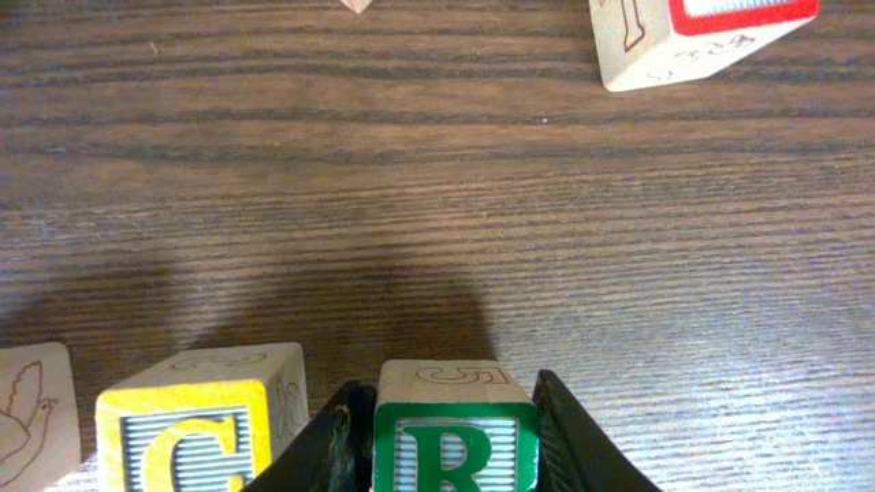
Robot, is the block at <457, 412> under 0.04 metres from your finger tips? yep
